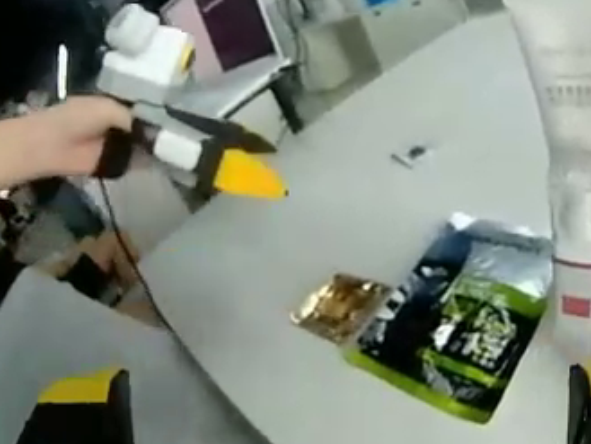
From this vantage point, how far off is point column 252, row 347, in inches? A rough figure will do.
It's about 12 inches away.
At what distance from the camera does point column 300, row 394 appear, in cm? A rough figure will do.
That's 25 centimeters.
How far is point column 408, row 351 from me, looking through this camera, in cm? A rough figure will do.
About 23 centimeters.
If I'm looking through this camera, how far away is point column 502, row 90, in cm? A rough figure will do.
Estimated at 48 centimeters.
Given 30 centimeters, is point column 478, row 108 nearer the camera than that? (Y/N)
N
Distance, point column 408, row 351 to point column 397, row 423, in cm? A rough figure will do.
~5 centimeters
